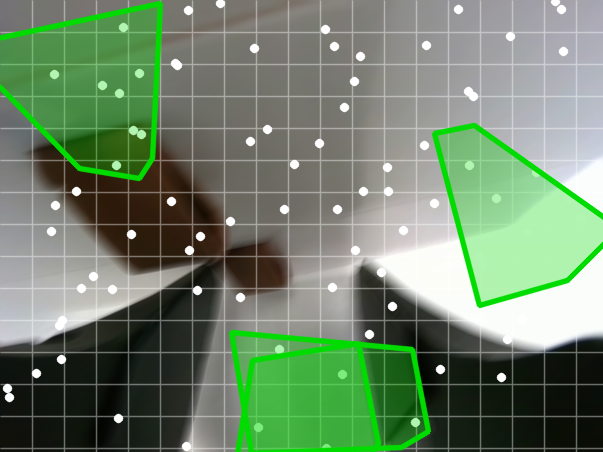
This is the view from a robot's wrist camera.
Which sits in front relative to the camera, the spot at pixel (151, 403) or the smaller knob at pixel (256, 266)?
the spot at pixel (151, 403)
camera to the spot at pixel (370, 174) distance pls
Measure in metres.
0.093 m
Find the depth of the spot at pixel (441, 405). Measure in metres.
0.061 m
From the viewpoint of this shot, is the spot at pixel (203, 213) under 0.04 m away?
no
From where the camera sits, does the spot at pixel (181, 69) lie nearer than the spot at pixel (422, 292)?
yes
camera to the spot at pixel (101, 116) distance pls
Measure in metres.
0.058 m
